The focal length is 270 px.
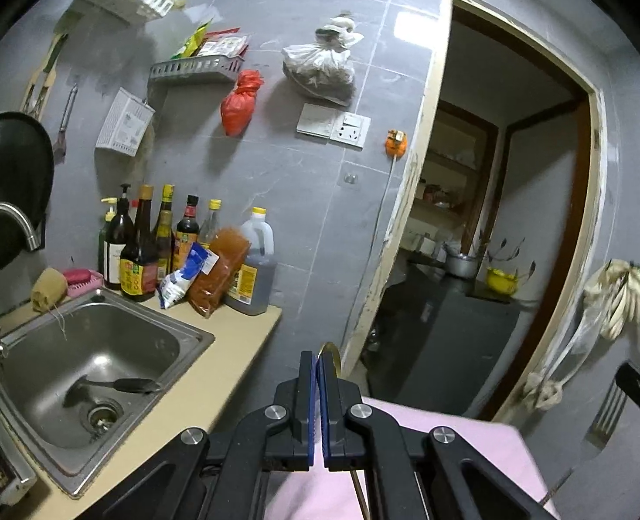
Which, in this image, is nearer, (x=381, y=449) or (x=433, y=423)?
(x=381, y=449)

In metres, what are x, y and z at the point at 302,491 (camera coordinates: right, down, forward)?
(-0.020, 0.282, 0.238)

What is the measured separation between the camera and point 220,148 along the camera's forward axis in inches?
25.88

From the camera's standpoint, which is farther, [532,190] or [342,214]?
[532,190]

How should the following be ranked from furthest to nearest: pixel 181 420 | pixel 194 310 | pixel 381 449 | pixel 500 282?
1. pixel 500 282
2. pixel 194 310
3. pixel 181 420
4. pixel 381 449

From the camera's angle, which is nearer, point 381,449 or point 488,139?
point 381,449

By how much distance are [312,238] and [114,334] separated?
0.550 m

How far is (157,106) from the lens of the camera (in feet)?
2.020

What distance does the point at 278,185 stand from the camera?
0.663m

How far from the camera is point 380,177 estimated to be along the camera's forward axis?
638mm

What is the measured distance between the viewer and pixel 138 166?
62.1 centimetres

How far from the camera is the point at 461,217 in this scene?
1863mm

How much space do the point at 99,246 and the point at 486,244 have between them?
207.7cm

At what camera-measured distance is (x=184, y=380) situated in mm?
355

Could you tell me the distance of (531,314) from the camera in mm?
989

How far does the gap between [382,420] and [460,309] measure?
1.146 m

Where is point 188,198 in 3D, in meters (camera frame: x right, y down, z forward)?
(-0.343, -0.168, 0.635)

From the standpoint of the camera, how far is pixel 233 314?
0.617m

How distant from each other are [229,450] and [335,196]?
639mm

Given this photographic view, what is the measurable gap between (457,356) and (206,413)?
1.147 meters

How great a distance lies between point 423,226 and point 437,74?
148.3 centimetres

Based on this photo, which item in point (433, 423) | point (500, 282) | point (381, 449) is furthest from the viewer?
point (500, 282)

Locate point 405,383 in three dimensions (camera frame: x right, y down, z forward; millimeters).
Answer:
(411, 577, 1130)
